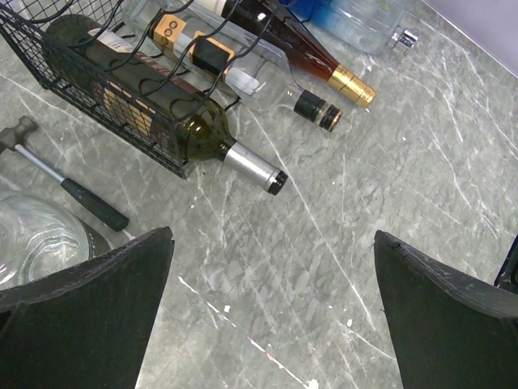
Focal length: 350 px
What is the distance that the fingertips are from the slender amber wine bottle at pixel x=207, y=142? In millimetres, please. About 245 millimetres straight-line.
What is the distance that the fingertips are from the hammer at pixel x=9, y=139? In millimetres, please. About 375 millimetres straight-line.
